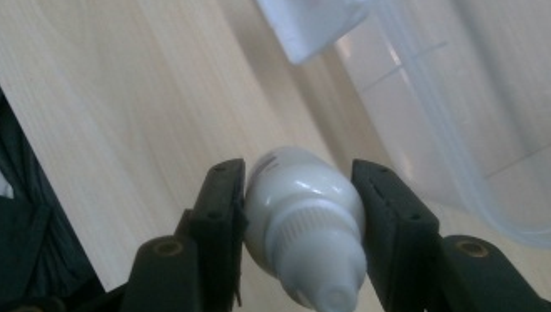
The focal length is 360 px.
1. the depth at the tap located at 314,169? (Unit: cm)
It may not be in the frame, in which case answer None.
None
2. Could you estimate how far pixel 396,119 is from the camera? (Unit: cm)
Approx. 25.3 centimetres
